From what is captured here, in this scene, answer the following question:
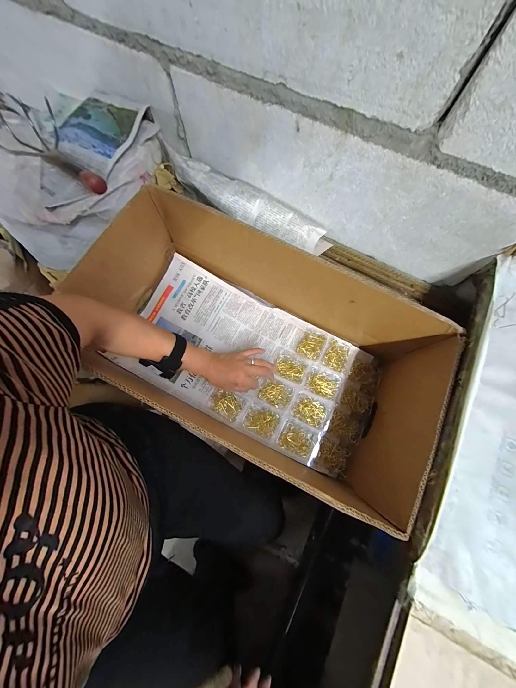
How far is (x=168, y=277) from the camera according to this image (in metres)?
0.581

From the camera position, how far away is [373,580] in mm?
691

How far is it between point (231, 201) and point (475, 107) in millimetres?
348

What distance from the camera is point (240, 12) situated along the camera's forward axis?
0.948ft

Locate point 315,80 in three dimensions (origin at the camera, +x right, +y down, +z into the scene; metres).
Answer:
(0.075, -0.341, 0.310)

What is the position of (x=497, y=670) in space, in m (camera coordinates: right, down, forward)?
(0.255, 0.347, 0.255)

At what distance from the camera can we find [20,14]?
41.6 cm

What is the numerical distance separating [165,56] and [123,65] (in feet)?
0.330

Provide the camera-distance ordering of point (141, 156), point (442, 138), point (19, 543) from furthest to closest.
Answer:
point (141, 156), point (442, 138), point (19, 543)

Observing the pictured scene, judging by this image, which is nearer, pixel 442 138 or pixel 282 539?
pixel 442 138

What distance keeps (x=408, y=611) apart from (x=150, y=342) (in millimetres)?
470

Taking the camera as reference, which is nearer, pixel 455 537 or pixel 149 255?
pixel 455 537

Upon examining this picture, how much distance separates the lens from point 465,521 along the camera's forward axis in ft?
0.950

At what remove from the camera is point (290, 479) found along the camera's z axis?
1.012ft

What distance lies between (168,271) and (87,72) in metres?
0.379

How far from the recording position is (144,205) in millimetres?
427

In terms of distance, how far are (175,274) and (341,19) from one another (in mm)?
472

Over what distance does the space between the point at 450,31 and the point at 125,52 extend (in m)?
0.463

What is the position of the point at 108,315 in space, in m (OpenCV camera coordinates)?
(-0.203, -0.039, 0.327)

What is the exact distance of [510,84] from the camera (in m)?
0.239

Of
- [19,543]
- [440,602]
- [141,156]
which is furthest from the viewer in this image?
[141,156]

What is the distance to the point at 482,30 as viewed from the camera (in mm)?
222

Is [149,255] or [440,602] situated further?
[149,255]
